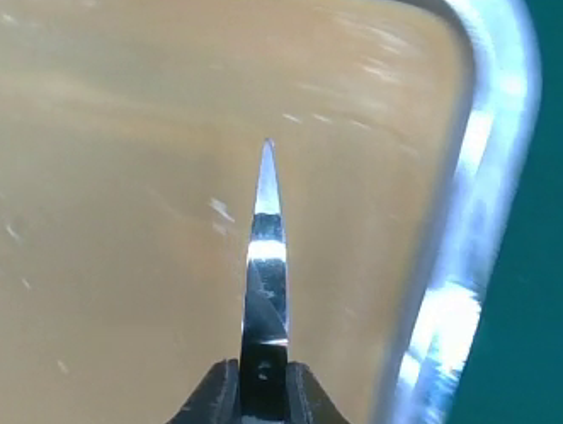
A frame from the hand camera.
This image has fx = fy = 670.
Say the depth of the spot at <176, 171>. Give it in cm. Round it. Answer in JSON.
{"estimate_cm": 17}
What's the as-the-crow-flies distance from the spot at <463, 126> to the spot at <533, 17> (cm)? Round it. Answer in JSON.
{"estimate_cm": 3}
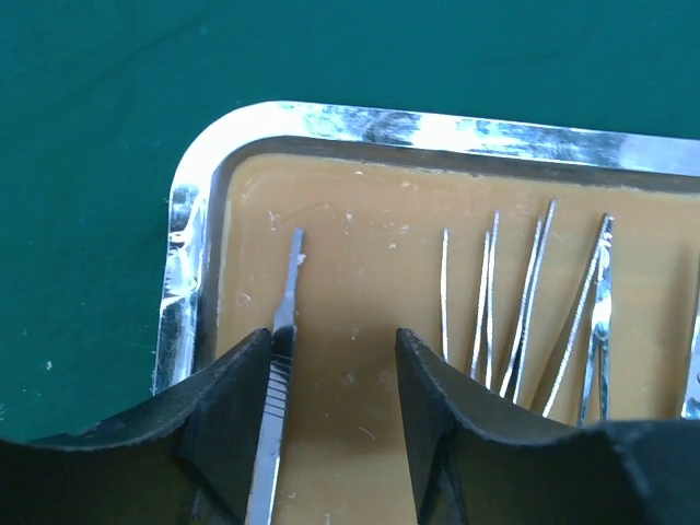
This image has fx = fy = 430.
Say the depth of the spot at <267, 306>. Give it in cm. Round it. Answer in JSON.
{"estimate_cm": 15}
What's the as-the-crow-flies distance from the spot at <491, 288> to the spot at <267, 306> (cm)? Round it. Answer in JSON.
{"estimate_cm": 8}
